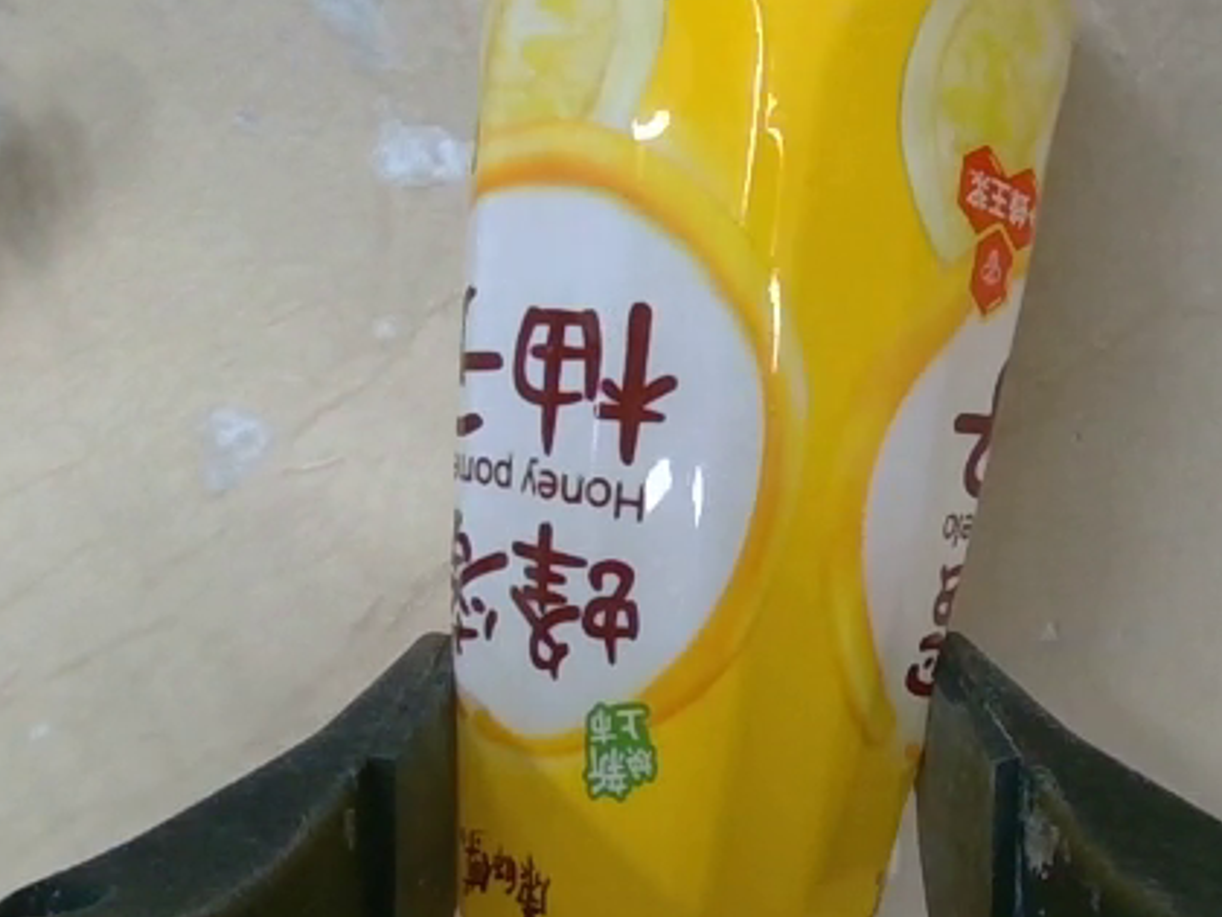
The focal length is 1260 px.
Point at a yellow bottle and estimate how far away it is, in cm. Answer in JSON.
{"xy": [775, 53], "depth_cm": 11.2}
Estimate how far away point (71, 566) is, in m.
0.27
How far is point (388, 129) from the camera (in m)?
0.24
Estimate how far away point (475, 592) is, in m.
0.13
